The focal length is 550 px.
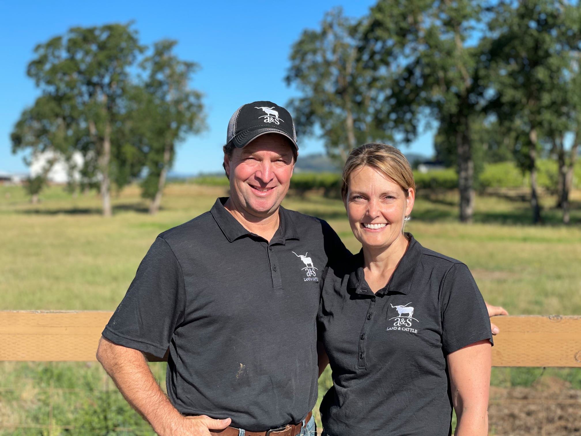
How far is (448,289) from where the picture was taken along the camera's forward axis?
229 cm

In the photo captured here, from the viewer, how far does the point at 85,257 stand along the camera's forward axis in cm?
1806

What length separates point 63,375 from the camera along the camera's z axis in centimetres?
579

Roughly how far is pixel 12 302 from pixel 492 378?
28.5 ft

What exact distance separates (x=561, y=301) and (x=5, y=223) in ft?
99.2

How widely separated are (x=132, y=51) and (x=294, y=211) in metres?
40.9

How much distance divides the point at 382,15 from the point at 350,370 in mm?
28707

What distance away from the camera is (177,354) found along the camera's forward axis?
246 cm

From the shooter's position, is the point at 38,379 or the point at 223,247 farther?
the point at 38,379

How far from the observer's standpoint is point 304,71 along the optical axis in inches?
1748

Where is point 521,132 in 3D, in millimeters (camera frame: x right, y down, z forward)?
(11895, -4415, 28484)

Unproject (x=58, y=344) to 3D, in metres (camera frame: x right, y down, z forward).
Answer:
(-1.28, 0.70, 3.06)

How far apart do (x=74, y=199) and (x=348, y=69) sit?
34.7 m

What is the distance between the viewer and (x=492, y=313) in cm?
278

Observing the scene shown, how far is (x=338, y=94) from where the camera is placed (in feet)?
148

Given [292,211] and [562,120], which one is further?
[562,120]

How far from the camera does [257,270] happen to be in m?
2.51

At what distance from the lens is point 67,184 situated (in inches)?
1746

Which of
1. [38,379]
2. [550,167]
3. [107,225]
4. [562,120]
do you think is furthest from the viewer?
[550,167]

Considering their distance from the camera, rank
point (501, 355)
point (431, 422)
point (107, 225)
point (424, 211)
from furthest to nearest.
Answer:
point (424, 211)
point (107, 225)
point (501, 355)
point (431, 422)

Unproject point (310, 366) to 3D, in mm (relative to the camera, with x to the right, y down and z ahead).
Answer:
(92, 691, 2574)

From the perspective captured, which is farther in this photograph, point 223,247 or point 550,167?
point 550,167

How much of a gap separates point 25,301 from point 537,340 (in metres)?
9.90
